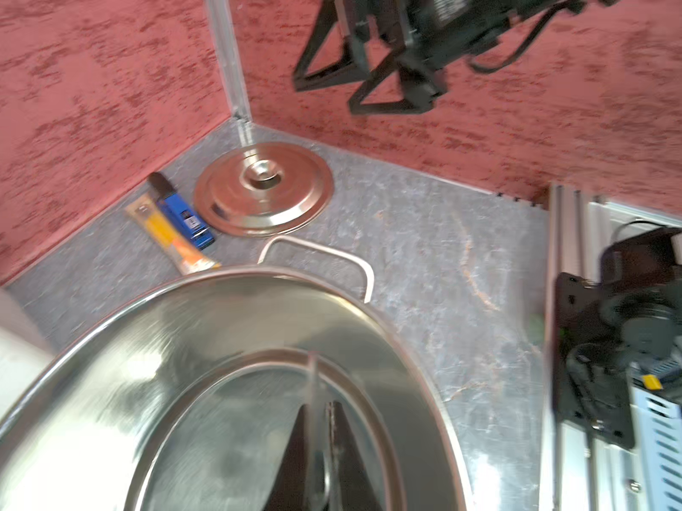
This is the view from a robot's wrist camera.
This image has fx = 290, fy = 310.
| the spot at x=585, y=437 camera depth | 320 millimeters. |
| the spot at x=352, y=172 camera depth | 580 millimeters. |
| the spot at x=507, y=115 camera depth | 526 millimeters. |
| the spot at x=434, y=294 camera depth | 417 millimeters. |
